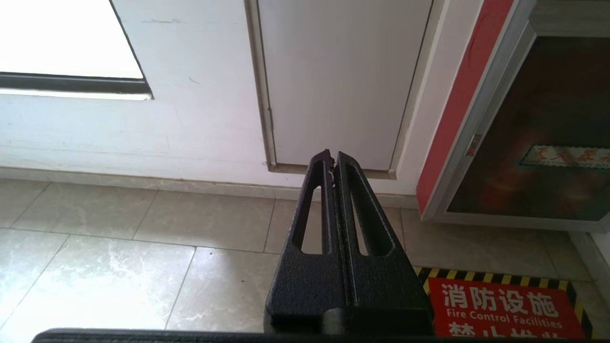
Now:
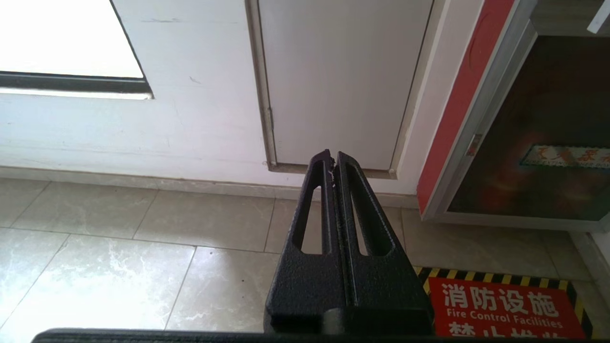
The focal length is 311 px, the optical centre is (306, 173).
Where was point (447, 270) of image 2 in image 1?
[446, 271]
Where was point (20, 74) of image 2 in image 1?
[20, 75]
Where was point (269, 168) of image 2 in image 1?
[269, 169]
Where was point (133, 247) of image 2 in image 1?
[133, 247]
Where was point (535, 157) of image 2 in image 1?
[535, 157]
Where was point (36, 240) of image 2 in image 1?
[36, 240]
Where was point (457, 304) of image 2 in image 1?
[457, 304]
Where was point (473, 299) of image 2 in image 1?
[473, 300]
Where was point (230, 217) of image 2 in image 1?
[230, 217]
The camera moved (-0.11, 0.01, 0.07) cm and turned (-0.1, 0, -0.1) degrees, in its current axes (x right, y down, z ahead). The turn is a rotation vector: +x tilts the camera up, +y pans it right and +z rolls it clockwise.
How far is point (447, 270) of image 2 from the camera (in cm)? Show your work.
In image 1: (446, 271)
Lens distortion: small
Corrected for the turn = (446, 271) rotated by (0.1, 0, 0.1) degrees = (446, 271)
Parallax in x = 446 - 447 = -1 px, too small to triangulate
Depth: about 124.0 cm
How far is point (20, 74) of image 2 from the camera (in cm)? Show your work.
In image 1: (20, 75)
Lens distortion: small
Corrected for the turn = (20, 75) rotated by (0.1, 0, 0.1) degrees = (20, 74)
Parallax in x = 20 - 20 = 0 px, too small to triangulate
Depth: about 123.8 cm
